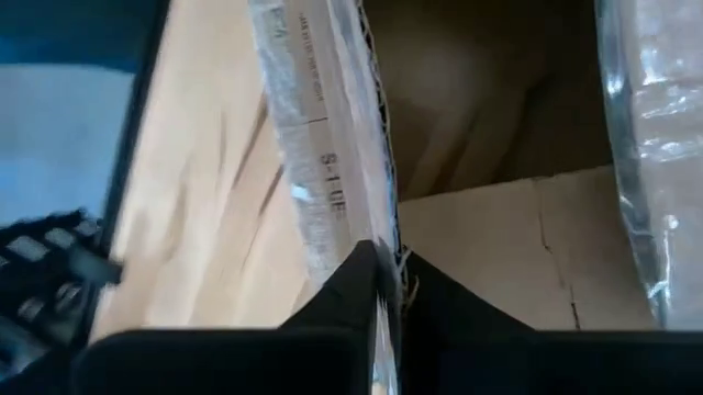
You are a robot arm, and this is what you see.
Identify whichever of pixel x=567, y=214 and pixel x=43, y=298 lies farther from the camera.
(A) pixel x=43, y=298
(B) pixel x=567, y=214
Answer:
A
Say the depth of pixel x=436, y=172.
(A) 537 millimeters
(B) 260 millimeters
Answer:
B
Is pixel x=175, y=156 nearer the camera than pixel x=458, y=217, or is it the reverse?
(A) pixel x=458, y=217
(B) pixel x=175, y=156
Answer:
A
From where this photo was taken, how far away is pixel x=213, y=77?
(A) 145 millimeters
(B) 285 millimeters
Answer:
B
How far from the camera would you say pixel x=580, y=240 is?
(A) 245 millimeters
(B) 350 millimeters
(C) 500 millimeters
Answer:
A
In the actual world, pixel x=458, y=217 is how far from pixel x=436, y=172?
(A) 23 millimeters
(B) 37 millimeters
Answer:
B
